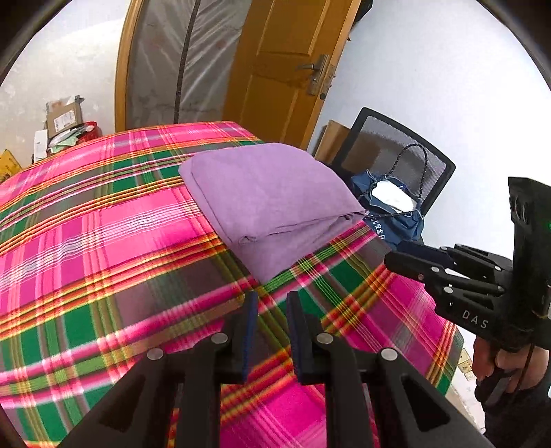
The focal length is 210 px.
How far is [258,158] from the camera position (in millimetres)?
271

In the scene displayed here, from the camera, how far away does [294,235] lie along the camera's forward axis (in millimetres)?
226

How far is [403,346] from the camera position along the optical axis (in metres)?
0.183

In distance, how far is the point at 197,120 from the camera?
1.408 m

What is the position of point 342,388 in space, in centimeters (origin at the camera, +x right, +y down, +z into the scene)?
(2.1, 4.5, 5.1)

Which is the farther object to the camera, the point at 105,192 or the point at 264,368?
the point at 105,192

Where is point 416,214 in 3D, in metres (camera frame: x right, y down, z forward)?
(0.449, -0.085, 0.549)

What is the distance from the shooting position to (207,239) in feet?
0.729

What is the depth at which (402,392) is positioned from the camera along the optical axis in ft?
0.148

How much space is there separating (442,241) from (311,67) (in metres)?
0.856

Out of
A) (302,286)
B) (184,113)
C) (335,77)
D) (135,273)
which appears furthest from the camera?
(184,113)

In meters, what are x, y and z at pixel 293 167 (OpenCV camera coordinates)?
(0.028, -0.106, 0.287)

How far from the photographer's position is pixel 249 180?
0.236 meters

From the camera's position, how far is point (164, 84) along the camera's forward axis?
1017 millimetres

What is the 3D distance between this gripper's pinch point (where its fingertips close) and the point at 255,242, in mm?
85

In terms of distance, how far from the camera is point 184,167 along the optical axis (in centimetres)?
27.3

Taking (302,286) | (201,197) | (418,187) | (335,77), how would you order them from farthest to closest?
(335,77), (418,187), (201,197), (302,286)

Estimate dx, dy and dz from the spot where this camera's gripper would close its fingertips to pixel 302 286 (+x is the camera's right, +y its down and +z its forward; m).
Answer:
(0.031, 0.011, 0.082)

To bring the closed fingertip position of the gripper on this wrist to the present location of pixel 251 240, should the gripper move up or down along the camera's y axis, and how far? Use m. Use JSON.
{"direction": "up", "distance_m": 0.037}

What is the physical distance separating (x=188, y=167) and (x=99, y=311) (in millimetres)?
218

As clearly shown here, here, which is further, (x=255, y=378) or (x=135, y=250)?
(x=135, y=250)

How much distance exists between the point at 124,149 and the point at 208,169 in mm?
261

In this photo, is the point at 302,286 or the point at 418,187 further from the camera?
the point at 418,187

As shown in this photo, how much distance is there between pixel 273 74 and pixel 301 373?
117.1 centimetres

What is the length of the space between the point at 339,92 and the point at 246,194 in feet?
3.386

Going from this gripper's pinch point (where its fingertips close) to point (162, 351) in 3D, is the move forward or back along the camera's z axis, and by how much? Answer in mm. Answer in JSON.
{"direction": "back", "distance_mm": 64}

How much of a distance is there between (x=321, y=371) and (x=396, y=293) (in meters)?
0.226
